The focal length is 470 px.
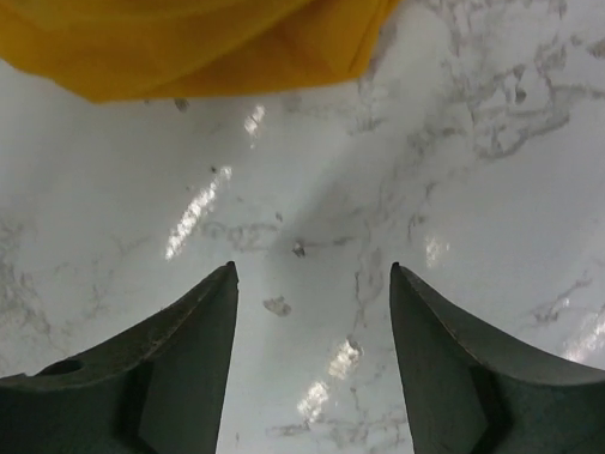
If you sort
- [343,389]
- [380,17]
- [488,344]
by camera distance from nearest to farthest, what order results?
[488,344]
[380,17]
[343,389]

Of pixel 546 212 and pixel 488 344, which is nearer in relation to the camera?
pixel 488 344

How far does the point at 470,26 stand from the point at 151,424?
155mm

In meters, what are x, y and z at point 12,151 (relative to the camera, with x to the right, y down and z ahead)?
(-0.114, -0.030, 0.186)

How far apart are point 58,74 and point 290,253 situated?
0.10 meters

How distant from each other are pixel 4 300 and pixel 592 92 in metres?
0.24

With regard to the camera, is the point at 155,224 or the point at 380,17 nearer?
the point at 380,17

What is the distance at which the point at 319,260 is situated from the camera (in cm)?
18.1

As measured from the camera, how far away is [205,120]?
17.5cm

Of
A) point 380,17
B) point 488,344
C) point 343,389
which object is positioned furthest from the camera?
point 343,389

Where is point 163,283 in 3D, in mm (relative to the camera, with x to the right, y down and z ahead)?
(-55, 22, 190)

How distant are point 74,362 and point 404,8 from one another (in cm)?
14.7

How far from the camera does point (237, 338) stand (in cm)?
19.1

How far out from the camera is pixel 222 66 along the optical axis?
156 mm

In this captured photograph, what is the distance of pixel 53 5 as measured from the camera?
117 mm

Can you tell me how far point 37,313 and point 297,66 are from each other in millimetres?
147

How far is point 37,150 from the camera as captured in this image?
18.4cm

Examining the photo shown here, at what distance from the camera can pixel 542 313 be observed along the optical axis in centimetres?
17.5

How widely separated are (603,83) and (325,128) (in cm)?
9.9

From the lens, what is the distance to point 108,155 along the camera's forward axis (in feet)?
0.60

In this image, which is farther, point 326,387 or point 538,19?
point 326,387

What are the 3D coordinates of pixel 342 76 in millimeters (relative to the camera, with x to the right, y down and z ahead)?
(13, -51, 155)

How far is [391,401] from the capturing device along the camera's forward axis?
18.9 cm
